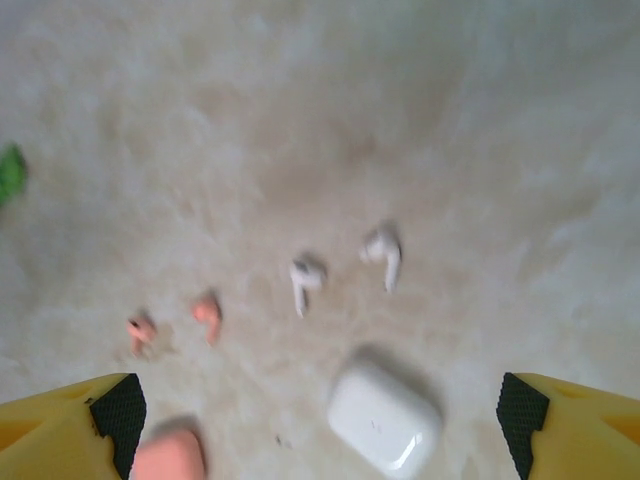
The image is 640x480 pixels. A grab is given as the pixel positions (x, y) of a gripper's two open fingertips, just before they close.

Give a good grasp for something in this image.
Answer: [[123, 321], [166, 348]]

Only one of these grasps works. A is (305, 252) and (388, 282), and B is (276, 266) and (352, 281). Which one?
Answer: B

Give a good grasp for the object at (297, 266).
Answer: [[266, 278], [360, 286]]

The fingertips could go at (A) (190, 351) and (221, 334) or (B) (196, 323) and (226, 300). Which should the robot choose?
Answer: B

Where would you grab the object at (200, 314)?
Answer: [[197, 322], [226, 310]]

